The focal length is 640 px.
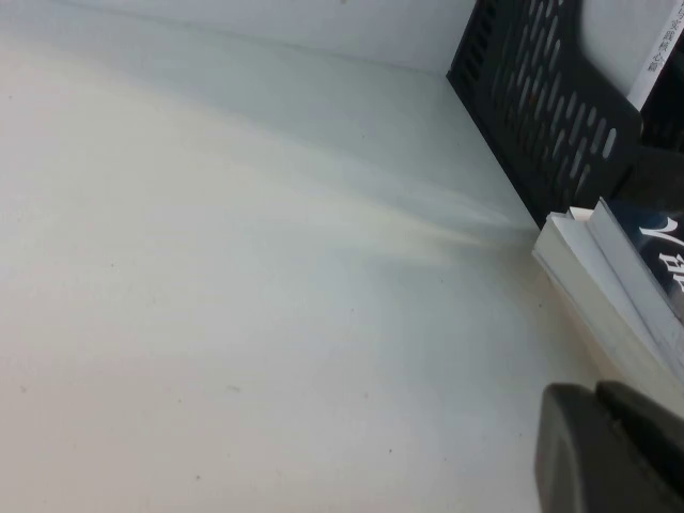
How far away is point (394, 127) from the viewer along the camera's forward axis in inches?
20.05

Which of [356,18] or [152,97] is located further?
[356,18]

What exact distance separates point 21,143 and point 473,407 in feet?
0.94

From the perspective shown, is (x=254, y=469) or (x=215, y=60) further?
(x=215, y=60)

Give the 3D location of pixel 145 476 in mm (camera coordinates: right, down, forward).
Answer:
(-72, 79, 243)

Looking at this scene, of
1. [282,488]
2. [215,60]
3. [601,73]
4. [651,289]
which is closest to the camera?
[282,488]

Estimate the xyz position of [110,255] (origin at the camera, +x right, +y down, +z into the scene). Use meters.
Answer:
(-0.113, -0.005, 0.323)

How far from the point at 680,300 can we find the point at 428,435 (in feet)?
0.46

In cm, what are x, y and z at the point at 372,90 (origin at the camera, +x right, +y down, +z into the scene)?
(2.9, -14.8, 54.8)

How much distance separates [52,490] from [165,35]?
0.39 metres

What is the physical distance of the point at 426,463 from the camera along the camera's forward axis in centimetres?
28.0

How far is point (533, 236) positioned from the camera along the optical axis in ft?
1.45

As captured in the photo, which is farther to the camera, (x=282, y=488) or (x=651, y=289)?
(x=651, y=289)

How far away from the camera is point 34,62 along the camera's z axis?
438 mm

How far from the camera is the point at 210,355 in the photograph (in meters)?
0.29

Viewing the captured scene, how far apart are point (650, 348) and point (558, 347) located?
0.08m

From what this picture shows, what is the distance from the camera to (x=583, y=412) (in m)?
0.10

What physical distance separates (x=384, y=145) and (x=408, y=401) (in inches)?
9.29

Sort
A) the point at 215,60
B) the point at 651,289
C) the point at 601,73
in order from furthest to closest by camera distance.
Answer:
the point at 215,60, the point at 601,73, the point at 651,289

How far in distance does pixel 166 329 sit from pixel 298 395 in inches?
2.69

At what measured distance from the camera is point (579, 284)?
330mm

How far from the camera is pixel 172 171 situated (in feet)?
1.27

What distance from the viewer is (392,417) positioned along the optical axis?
0.962 ft
